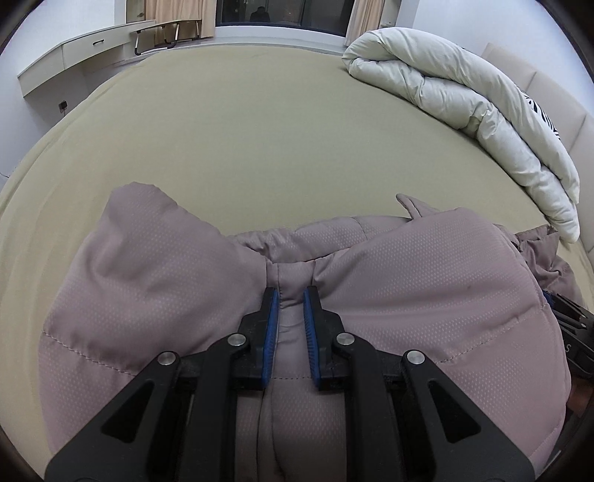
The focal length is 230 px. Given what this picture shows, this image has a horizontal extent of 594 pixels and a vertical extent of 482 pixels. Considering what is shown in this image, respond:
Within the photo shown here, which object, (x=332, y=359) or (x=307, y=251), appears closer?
(x=332, y=359)

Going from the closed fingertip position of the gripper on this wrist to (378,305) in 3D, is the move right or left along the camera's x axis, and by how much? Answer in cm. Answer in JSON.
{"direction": "right", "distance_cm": 5.2}

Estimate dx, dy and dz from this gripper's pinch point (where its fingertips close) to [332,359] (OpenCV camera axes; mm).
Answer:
(16, 10, -51)

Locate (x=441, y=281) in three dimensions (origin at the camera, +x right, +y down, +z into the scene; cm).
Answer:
(9.1, 2.3, 11.7)

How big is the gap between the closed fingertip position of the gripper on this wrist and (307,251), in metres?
0.04

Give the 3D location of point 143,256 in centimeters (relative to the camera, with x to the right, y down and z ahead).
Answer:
(-8.2, 0.7, 10.6)

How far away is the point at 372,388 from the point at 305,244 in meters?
0.11

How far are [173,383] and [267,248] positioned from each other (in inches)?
4.15

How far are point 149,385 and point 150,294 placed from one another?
0.06m

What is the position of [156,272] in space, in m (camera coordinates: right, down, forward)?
(-0.074, 0.016, 0.107)

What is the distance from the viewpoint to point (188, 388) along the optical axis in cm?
6.8

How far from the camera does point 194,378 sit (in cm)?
6.9

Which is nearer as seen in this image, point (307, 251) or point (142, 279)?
point (142, 279)

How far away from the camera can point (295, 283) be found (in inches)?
5.68

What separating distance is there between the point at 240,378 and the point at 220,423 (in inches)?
1.00

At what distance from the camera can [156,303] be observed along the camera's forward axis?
10.3 cm

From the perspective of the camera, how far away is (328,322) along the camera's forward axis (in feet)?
0.33

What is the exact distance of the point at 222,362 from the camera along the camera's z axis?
0.07 meters

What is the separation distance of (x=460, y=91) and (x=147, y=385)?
69.1 cm

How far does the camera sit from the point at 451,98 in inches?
14.57

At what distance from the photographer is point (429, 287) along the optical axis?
118 millimetres

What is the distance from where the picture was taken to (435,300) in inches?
4.61

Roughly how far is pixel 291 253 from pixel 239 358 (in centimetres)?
8.6
